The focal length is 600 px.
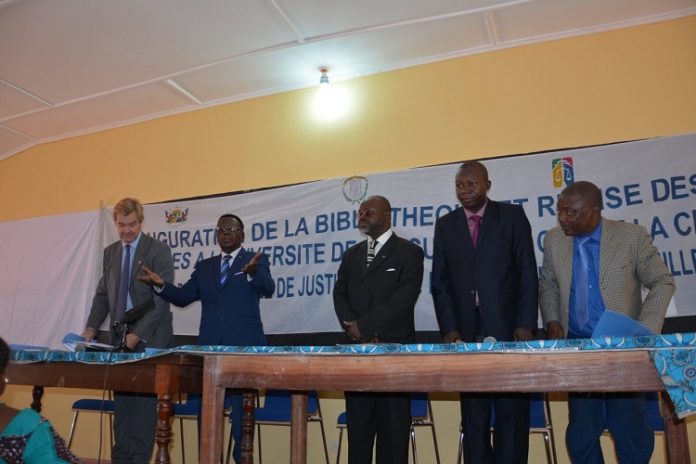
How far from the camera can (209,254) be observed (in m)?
5.09

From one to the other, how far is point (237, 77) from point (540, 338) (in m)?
3.19

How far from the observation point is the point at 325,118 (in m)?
5.09

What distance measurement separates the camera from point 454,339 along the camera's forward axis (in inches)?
119

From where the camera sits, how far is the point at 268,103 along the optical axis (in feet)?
17.6

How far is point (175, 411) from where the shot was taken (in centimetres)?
437

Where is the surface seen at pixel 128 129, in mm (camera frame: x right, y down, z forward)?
(-2187, -1021, 5961)

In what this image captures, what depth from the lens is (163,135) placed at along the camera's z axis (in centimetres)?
576

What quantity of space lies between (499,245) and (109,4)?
119 inches

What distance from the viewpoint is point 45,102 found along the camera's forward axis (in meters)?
5.50

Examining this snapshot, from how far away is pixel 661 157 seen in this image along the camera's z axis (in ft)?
12.5

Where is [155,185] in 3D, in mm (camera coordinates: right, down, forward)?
(-1829, -442, 5684)

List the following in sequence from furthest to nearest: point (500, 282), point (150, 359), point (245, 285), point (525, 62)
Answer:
point (525, 62)
point (245, 285)
point (500, 282)
point (150, 359)

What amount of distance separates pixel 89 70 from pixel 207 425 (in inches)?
147

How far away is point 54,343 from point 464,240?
4.09m

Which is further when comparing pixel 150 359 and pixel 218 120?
pixel 218 120

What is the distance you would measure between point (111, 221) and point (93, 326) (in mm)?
1861

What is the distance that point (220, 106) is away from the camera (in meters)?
5.55

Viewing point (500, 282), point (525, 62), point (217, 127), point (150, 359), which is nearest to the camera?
point (150, 359)

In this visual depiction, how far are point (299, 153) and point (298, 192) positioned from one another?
42cm

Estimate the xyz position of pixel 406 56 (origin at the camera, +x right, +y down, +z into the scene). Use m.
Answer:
(0.46, -1.39, 4.73)

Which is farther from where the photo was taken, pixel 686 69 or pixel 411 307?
pixel 686 69
